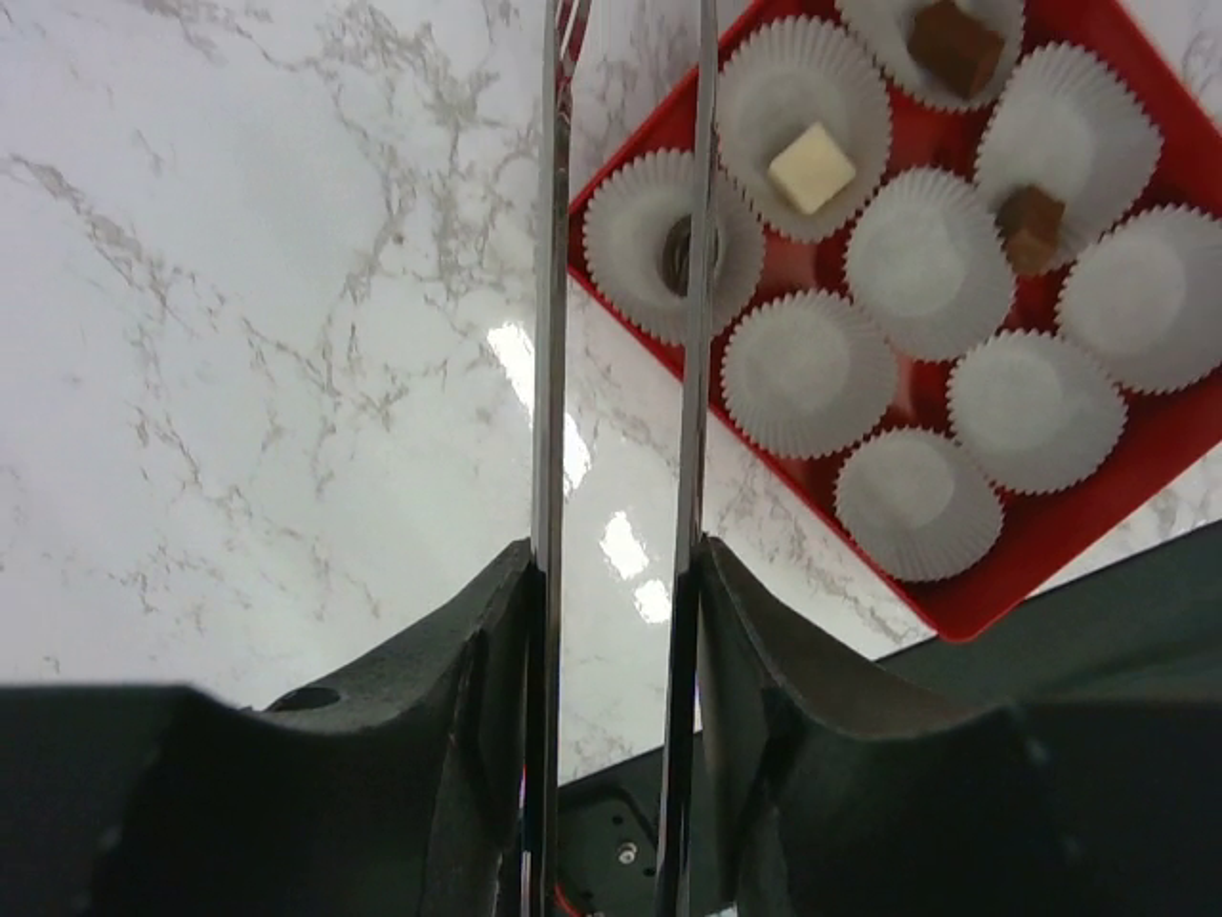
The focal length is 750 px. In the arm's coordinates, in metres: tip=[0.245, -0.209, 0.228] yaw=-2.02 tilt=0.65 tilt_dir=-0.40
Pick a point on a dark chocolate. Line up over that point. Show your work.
Dark chocolate: at (1028, 218)
Where the gripper would land: (639, 397)
Gap right in the picture ≈ 0.159 m
Gap up in the picture ≈ 0.079 m
Picture right, in the arm's axes = (cos(yaw), sin(yaw)) = (cos(-2.02), sin(-2.02)) = (-0.434, -0.901)
Picture up, in the arm's axes = (-sin(yaw), cos(yaw)) = (0.901, -0.434)
Move = gap right × picture right + gap up × picture up = 0.159 × (-0.434, -0.901) + 0.079 × (0.901, -0.434) = (0.002, -0.178) m
Goal = tip + move = (0.245, -0.209) + (0.002, -0.178) = (0.247, -0.387) m
Distance to move = √(0.002² + (-0.178)²) = 0.178 m
Lined up before the move (within 0.02 m)? 0.178 ≥ 0.02, so no
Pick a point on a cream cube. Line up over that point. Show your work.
Cream cube: at (812, 170)
Where the gripper would land: (639, 397)
Gap right in the picture ≈ 0.073 m
Gap up in the picture ≈ 0.099 m
Picture right, in the arm's axes = (cos(yaw), sin(yaw)) = (cos(-2.02), sin(-2.02)) = (-0.434, -0.901)
Picture up, in the arm's axes = (-sin(yaw), cos(yaw)) = (0.901, -0.434)
Move = gap right × picture right + gap up × picture up = 0.073 × (-0.434, -0.901) + 0.099 × (0.901, -0.434) = (0.058, -0.109) m
Goal = tip + move = (0.245, -0.209) + (0.058, -0.109) = (0.303, -0.318) m
Distance to move = √(0.058² + (-0.109)²) = 0.123 m
Lined up before the move (within 0.02 m)? 0.123 ≥ 0.02, so no
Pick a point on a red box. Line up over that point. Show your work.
Red box: at (1173, 430)
Where the gripper would land: (639, 397)
Gap right in the picture ≈ 0.227 m
Gap up in the picture ≈ -0.008 m
Picture right, in the arm's axes = (cos(yaw), sin(yaw)) = (cos(-2.02), sin(-2.02)) = (-0.434, -0.901)
Picture up, in the arm's axes = (-sin(yaw), cos(yaw)) = (0.901, -0.434)
Move = gap right × picture right + gap up × picture up = 0.227 × (-0.434, -0.901) + (-0.008) × (0.901, -0.434) = (-0.106, -0.201) m
Goal = tip + move = (0.245, -0.209) + (-0.106, -0.201) = (0.139, -0.410) m
Distance to move = √((-0.106)² + (-0.201)²) = 0.227 m
Lined up before the move (within 0.02 m)? 0.227 ≥ 0.02, so no
